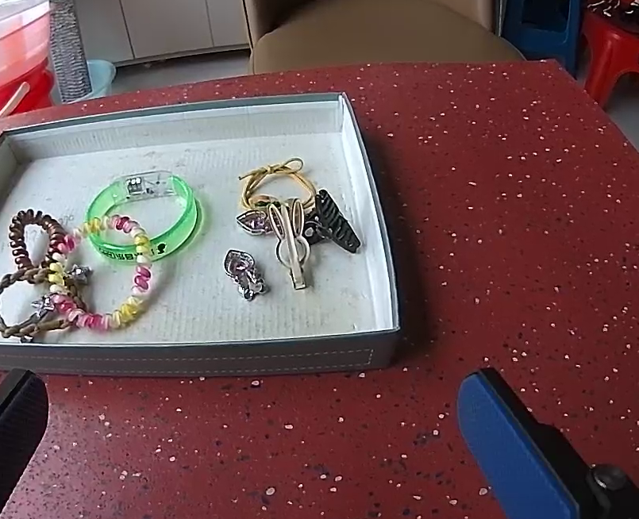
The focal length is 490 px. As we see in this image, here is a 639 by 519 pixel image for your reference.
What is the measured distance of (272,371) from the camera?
0.779 ft

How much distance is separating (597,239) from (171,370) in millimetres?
288

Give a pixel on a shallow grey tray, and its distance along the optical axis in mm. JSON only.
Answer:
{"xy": [153, 359], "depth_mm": 220}

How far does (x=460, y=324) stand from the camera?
0.262 m

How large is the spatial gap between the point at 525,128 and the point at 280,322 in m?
0.284

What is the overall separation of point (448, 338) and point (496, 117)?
23.8 cm

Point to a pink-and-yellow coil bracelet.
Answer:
(138, 291)

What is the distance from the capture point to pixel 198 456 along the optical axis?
21.2cm

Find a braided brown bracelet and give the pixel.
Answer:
(3, 300)

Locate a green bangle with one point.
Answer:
(186, 213)

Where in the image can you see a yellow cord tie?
(277, 176)

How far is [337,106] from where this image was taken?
359 millimetres

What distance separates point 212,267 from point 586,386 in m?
0.226

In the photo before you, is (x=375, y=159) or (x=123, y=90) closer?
(x=375, y=159)

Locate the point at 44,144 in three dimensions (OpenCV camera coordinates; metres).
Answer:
(-0.229, -0.096, 0.354)

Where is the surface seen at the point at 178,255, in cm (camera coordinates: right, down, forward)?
(-8.6, -0.2, 28.9)

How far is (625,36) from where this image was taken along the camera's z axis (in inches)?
47.23

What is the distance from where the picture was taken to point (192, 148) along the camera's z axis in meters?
0.364

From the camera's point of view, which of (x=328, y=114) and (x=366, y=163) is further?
(x=328, y=114)

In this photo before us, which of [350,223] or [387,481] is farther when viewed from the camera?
[350,223]

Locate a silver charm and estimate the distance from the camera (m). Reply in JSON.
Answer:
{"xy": [244, 272], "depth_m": 0.272}

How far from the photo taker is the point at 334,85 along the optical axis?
0.431 metres

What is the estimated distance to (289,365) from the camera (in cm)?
23.3
